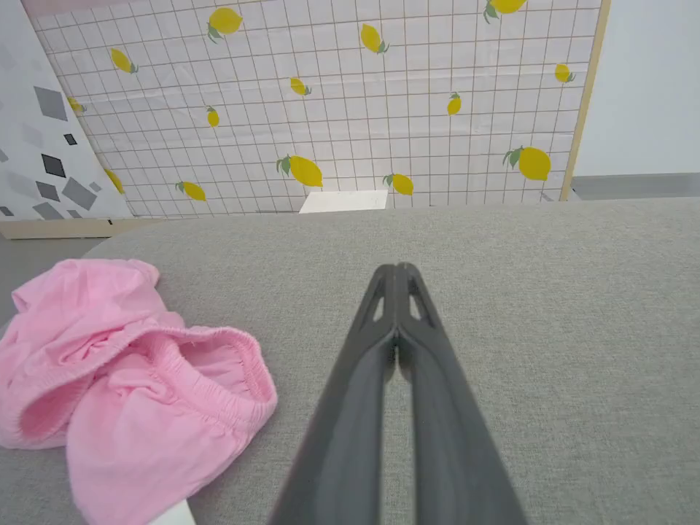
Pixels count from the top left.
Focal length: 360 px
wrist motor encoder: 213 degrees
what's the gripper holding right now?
nothing
Is the spot near [209, 343] nearer the camera than pixel [492, 401], or is it the reverse? Use a full sentence.
Depth-wise, of the spot near [209, 343] and pixel [492, 401], the nearer is pixel [492, 401].
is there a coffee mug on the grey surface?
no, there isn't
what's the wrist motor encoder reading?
the wrist motor encoder reads 213 degrees.
I want to know how far pixel [357, 145] is from the camera. Use a full sentence.
In this image, the depth of pixel [357, 145] is roughly 84.2 cm.
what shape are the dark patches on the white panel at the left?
squares, some tilted like diamonds
